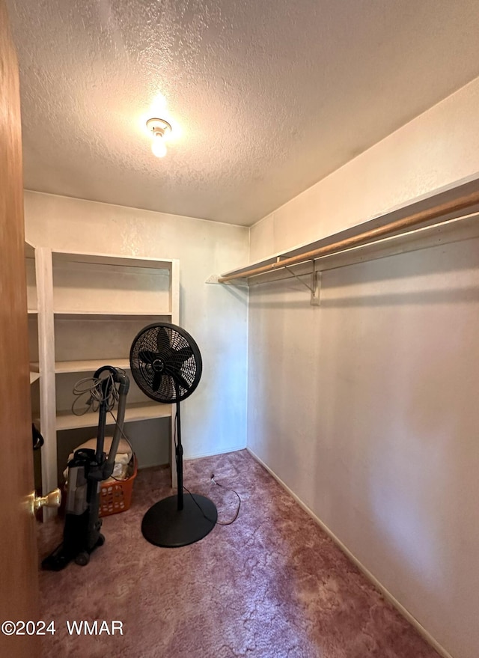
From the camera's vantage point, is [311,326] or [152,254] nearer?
[311,326]

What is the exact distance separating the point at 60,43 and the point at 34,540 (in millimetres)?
1681

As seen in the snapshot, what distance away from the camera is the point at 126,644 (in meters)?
1.27

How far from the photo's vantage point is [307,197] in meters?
2.11

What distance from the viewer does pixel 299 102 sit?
127 cm

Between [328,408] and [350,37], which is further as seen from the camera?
[328,408]

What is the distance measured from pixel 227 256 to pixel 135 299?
3.36 feet

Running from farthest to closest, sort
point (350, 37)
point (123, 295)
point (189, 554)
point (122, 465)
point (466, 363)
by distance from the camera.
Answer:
point (123, 295)
point (122, 465)
point (189, 554)
point (466, 363)
point (350, 37)

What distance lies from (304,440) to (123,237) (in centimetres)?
229

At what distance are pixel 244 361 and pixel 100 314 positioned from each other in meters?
1.51

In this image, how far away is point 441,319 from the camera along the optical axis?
1239 mm

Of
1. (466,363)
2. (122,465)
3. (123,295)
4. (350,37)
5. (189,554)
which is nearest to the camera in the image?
(350,37)

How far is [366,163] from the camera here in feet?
5.26

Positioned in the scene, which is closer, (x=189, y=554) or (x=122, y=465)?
(x=189, y=554)

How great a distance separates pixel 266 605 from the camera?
1454mm

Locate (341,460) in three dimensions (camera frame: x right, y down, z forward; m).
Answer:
(0.65, 0.83, 1.79)

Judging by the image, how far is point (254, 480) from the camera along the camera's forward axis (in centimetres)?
254

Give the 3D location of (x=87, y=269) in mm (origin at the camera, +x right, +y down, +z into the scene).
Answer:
(-1311, -516, 2439)

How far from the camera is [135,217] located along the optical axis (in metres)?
2.55

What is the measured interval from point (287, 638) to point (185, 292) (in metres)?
2.45

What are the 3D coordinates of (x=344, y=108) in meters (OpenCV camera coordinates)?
(0.48, -1.01, 1.29)

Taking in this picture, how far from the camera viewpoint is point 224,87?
1.20m

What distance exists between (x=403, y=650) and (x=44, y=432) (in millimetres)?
2331
